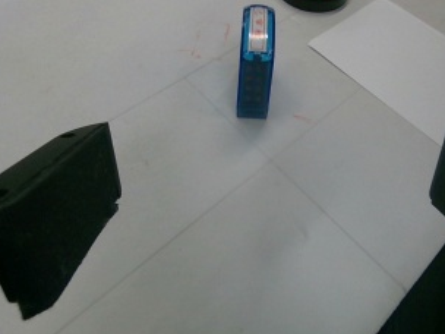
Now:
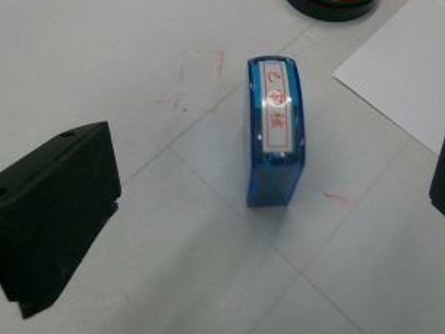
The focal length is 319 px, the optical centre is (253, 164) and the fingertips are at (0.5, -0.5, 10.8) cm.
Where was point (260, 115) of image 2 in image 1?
[247, 39]
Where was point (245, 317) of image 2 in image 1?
[228, 182]
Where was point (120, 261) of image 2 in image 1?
[143, 142]
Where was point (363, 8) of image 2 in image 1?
[335, 3]
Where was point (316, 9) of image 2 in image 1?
[300, 1]
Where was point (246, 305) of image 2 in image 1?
[229, 176]
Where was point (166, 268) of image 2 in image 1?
[174, 149]
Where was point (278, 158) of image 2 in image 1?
[257, 55]
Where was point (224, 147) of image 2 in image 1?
[224, 81]
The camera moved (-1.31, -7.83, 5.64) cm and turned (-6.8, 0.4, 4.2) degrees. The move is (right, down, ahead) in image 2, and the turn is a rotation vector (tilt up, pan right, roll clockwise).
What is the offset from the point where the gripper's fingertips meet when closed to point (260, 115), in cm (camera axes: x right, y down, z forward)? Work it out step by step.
Match in image 1: (247, 39)
Lens distortion: small
Without the rotation = (247, 39) rotated by (6.8, -0.4, -4.2) degrees = (233, -6)
Shift in y = -6 − 115 = -121 px
Pixels from centre = -6 − 164 = -170 px
Depth = (focal length × move down − pixels from centre × move ahead) / shift = (319 × (-7.83) − (-170) × 5.64) / (-121) = (-2497.77 − (-958.8)) / (-121) = -1538.97 / (-121) = 12.7 cm
Right of the camera = (x − centre x) × depth / focal length = (260 − 253) × 12.7 / 319 = 0.3 cm
Down from the camera = (y − centre y) × depth / focal length = (115 − 164) × 12.7 / 319 = -2.0 cm
Offset = (right, down, depth) − fingertips = (0.3, -2.0, 12.7) − (0.5, -0.5, 10.8) = (-0.2, -1.5, 1.9) cm
Between the fingers? no
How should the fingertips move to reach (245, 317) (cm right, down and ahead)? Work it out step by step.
Match in image 1: (228, 182)
Lens distortion: small
Without the rotation = (228, 182) rotated by (6.8, -0.4, -4.2) degrees = (226, 146)
Shift in y = 146 − 317 = -171 px
Pixels from centre = 146 − 164 = -18 px
Depth = (focal length × move down − pixels from centre × move ahead) / shift = (319 × (-7.83) − (-18) × 5.64) / (-171) = (-2497.77 − (-101.52)) / (-171) = -2396.25 / (-171) = 14.0 cm
Right of the camera = (x − centre x) × depth / focal length = (245 − 253) × 14.0 / 319 = -0.4 cm
Down from the camera = (y − centre y) × depth / focal length = (317 − 164) × 14.0 / 319 = 6.7 cm
Offset = (right, down, depth) − fingertips = (-0.4, 6.7, 14.0) − (0.5, -0.5, 10.8) = (-0.9, 7.2, 3.2) cm
Between the fingers? no
